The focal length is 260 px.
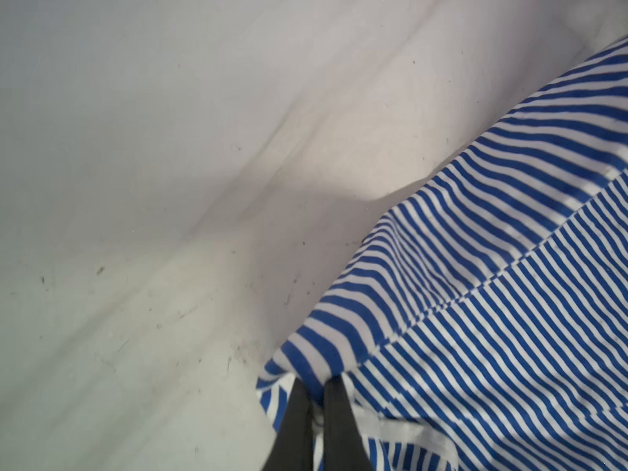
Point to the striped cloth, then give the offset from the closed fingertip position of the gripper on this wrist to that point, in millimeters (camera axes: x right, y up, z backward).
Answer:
[520, 305], offset (145, 2, -89)

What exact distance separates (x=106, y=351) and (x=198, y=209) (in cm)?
10.6

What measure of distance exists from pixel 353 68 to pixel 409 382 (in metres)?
0.216

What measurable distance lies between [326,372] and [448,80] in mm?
219

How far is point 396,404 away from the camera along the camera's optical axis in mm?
179

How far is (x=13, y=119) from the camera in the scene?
180mm

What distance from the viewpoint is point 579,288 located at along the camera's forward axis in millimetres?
191

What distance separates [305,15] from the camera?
196mm

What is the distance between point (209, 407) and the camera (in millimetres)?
184

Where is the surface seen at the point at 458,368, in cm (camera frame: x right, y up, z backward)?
(10.0, -8.6, -18.0)

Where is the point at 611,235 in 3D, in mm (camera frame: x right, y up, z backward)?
(227, 0, -193)

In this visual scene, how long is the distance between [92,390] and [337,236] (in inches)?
7.42

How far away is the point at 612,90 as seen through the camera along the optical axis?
0.141 m

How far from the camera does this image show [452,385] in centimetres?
18.0

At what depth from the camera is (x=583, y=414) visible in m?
0.182
